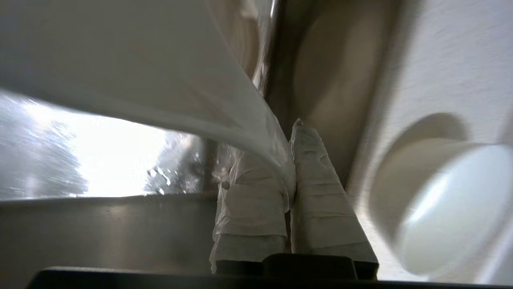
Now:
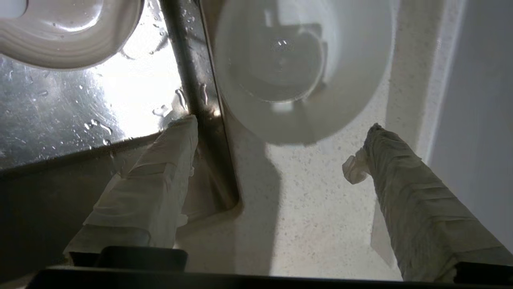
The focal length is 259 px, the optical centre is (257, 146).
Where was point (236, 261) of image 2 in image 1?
out of view
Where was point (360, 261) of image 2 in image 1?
out of view
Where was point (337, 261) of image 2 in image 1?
out of view
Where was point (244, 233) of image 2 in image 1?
out of view
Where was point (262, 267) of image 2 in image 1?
out of view
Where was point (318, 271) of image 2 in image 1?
out of view
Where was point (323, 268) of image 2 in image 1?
out of view
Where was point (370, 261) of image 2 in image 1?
out of view
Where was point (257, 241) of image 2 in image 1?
out of view
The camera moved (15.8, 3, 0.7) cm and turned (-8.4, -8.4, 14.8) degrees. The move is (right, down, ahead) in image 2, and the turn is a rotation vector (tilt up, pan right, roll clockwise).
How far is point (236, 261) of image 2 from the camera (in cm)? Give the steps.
Same point in image 1: out of view, so can't triangulate
Depth ≈ 28.0 cm
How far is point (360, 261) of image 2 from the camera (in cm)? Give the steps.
Same point in image 1: out of view, so can't triangulate
Depth ≈ 35.7 cm
